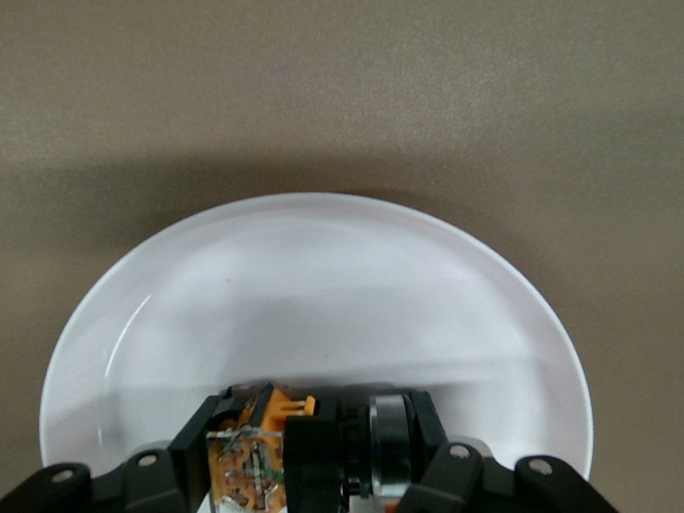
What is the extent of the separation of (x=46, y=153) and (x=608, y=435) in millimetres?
223

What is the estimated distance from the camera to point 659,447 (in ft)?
0.524

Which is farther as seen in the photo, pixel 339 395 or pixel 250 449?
pixel 339 395

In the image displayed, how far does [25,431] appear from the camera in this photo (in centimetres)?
15.4

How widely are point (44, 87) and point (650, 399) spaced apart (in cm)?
23.4

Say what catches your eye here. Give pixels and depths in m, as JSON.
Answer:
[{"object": "orange switch", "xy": [280, 410], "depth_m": 0.138}]

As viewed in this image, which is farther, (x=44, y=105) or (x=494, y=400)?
(x=494, y=400)

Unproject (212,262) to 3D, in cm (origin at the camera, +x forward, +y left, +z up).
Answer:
(13.1, 4.2, -0.1)

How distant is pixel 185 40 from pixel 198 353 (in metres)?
0.099

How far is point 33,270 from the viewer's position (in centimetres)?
13.9

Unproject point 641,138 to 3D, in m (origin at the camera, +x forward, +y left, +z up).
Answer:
(0.131, -0.095, 0.038)

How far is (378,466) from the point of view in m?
0.127

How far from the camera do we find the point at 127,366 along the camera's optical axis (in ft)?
0.458

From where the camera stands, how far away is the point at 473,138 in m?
0.130

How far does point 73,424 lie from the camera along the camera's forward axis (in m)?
0.139

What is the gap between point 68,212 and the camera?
0.441ft
